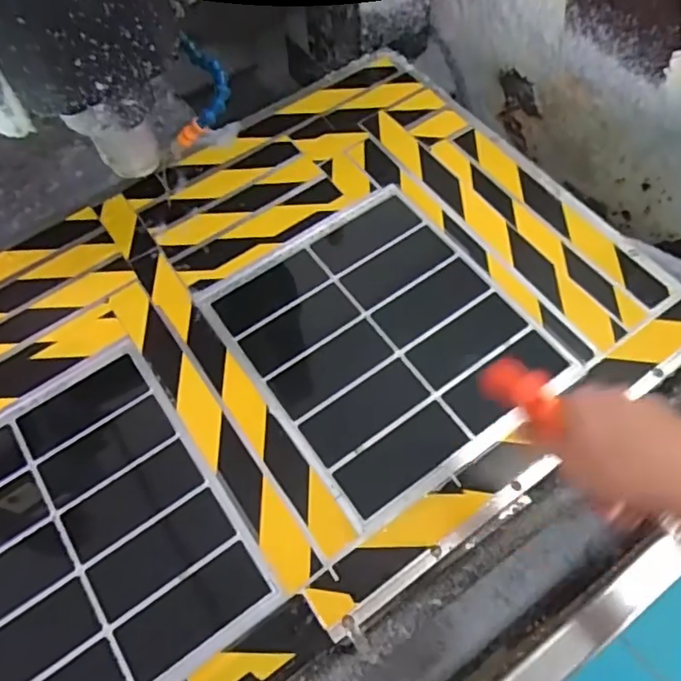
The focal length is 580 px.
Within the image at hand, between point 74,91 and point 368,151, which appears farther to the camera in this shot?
point 368,151

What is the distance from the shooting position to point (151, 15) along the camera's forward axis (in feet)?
1.519

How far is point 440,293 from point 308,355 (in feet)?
0.548

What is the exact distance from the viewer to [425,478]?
55.4 cm

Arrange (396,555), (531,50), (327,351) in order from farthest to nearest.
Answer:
1. (531,50)
2. (327,351)
3. (396,555)

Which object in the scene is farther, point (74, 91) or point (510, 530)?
point (510, 530)

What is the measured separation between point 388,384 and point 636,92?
56.3 centimetres

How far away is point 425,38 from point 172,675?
3.338 feet

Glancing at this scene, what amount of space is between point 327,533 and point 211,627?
0.128m

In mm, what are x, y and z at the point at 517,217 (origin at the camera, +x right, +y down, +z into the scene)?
(215, -149, 701)

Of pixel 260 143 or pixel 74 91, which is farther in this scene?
pixel 260 143

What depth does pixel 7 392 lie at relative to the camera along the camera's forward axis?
62.2cm

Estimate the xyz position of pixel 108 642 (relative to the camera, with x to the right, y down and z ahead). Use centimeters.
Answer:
(-20.1, 26.2, 50.2)

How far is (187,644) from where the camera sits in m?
0.504

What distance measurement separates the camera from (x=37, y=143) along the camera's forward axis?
0.908 metres

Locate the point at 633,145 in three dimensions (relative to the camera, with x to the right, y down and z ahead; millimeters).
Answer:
(431, -287, 853)

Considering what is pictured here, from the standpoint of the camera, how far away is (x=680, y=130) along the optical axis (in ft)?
2.541

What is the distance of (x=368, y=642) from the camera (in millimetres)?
503

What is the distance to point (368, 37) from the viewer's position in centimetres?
93.8

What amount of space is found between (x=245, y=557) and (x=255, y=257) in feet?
1.092

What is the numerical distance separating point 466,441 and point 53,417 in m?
0.659

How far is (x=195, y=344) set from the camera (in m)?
0.632

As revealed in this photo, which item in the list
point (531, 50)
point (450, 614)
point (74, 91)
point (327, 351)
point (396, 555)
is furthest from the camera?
point (531, 50)
